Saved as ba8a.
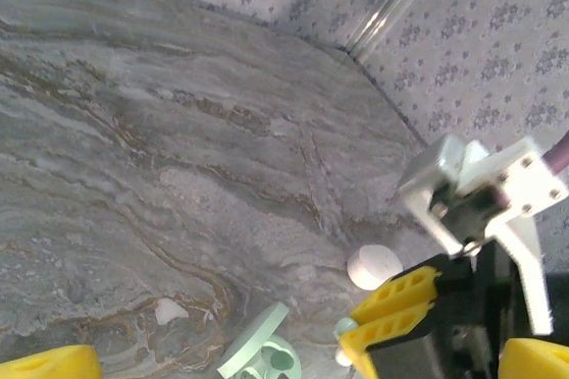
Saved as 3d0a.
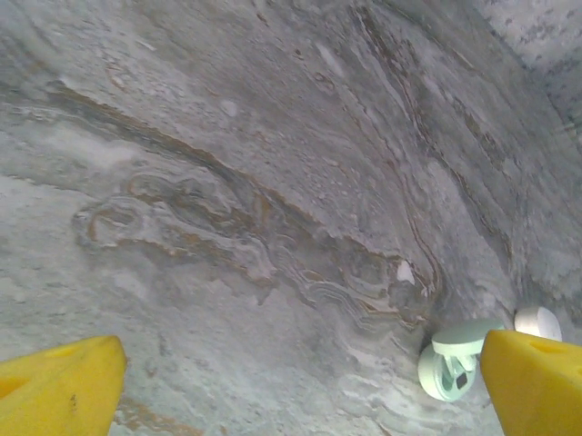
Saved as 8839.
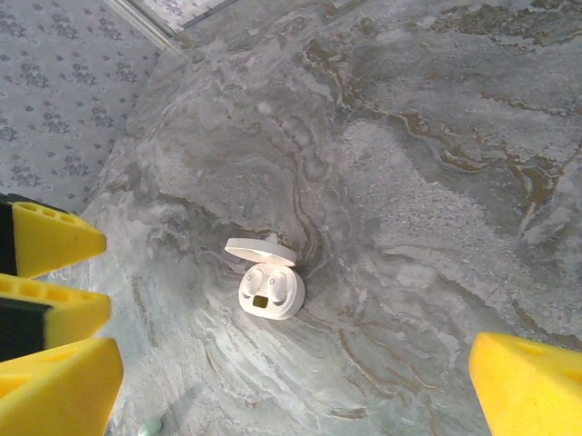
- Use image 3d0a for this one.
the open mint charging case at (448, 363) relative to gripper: right by 11.0cm, then down by 13.6cm, then forward by 12.2cm
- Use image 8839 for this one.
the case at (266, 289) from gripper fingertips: 17.9cm
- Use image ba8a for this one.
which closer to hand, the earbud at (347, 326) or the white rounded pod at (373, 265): the earbud
